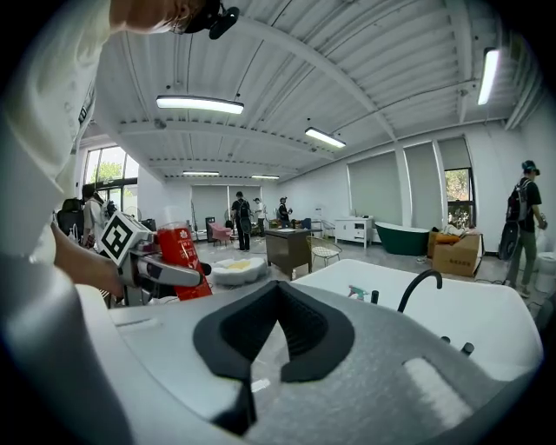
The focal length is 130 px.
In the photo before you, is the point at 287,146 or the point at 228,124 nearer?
the point at 228,124

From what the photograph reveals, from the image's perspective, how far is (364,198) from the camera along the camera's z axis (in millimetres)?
3208

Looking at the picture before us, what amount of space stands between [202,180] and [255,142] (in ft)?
9.678

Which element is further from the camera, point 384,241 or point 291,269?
point 384,241

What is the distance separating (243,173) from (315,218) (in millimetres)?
3167

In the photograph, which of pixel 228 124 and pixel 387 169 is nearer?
pixel 228 124

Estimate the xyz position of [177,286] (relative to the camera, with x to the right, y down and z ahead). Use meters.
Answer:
(-0.158, 0.100, 0.164)

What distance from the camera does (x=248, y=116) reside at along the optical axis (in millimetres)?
1862

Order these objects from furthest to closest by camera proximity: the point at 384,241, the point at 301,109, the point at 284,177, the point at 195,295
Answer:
the point at 284,177 > the point at 384,241 > the point at 301,109 > the point at 195,295

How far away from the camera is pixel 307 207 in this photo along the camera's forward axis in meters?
4.998

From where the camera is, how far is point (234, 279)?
163.8 cm

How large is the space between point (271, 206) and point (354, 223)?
329.3 cm

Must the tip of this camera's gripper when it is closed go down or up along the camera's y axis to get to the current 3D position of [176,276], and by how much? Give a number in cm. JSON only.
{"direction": "down", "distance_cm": 2.7}

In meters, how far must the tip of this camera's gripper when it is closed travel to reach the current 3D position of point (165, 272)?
0.163

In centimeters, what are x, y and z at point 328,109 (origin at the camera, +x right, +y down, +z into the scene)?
(83.1, -188.3, 171.6)

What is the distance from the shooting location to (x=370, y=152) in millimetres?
2833

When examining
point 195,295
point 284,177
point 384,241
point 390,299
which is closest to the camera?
point 195,295

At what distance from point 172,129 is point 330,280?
3059mm

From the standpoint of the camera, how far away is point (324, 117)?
1.949 m

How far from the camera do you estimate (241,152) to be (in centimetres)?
326.2

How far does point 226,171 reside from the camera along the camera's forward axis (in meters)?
4.361

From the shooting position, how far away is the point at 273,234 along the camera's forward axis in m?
2.159

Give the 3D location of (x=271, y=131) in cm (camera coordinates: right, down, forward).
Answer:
(-15.1, -186.6, 240.3)

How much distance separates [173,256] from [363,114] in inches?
118.65

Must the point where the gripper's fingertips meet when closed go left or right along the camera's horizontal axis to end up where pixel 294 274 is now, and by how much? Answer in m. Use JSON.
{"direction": "right", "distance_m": 0.227}

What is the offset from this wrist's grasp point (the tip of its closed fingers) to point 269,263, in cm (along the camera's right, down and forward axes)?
(-16.6, 73.9, 232.6)

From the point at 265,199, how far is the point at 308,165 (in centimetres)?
213.7
